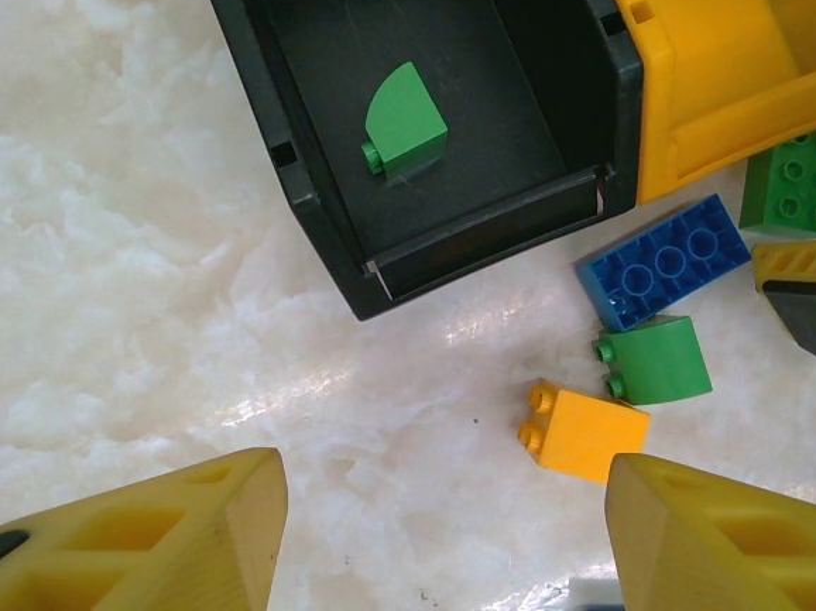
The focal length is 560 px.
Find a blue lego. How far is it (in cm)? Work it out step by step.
Pixel: (631, 280)
Endpoints: (593, 302), (734, 227)
Size in the image = sqrt((734 - 593)**2 + (302 - 227)**2) = 160 px
True size ~ 6.7 cm
Depth = focal length * true size / size in the image = 560 * 6.7 / 160 = 23.4 cm
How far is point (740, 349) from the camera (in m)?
0.253
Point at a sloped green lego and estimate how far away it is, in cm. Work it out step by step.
Pixel: (405, 127)
Endpoints: (378, 88), (416, 165)
Size in the image = sqrt((416 - 378)**2 + (165 - 88)**2) = 86 px
True size ~ 3.5 cm
Depth = focal length * true size / size in the image = 560 * 3.5 / 86 = 22.8 cm
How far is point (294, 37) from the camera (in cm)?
24.9
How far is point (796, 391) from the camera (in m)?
0.253
